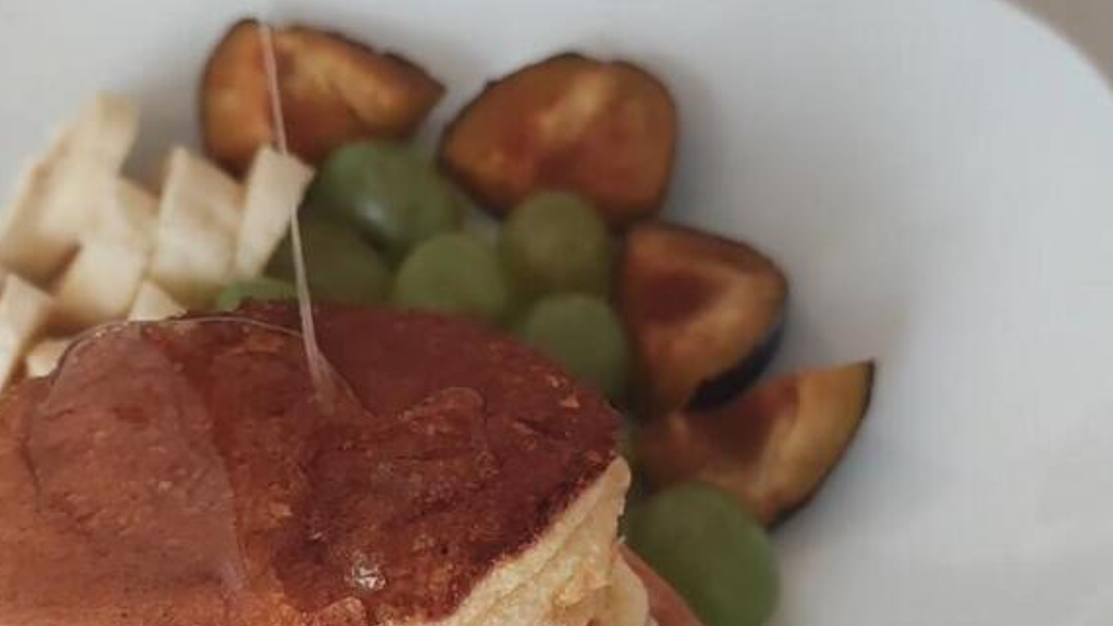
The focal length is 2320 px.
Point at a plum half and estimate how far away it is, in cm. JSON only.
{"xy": [310, 94], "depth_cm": 36.3}
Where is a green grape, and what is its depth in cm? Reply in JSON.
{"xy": [709, 556], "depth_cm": 30.1}
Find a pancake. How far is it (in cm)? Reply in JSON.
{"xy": [253, 536], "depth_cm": 25.2}
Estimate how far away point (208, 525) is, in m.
0.254
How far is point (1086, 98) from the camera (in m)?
0.304
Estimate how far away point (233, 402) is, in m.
0.268
